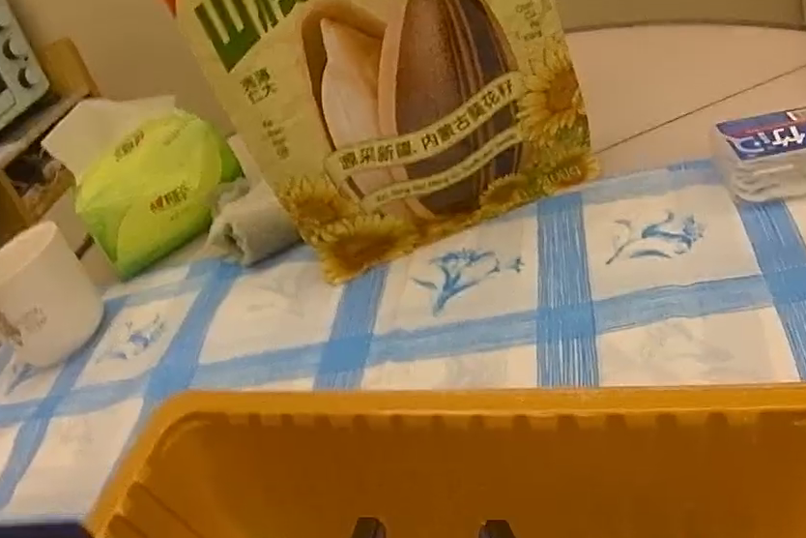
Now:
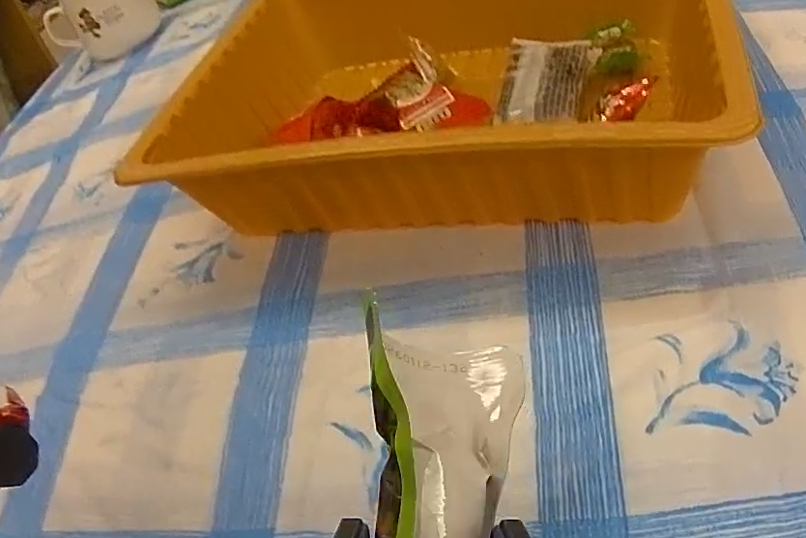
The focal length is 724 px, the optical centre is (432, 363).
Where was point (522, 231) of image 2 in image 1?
out of view
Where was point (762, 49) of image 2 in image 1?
out of view
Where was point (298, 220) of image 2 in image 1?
out of view
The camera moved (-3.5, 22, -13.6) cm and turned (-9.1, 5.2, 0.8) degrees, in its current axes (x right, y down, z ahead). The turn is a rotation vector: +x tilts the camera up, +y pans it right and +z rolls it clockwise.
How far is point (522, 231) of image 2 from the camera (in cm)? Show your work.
Same point in image 1: out of view, so can't triangulate
Estimated depth: about 30.8 cm
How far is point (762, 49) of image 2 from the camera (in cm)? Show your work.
Same point in image 1: out of view, so can't triangulate
Estimated depth: about 35.4 cm
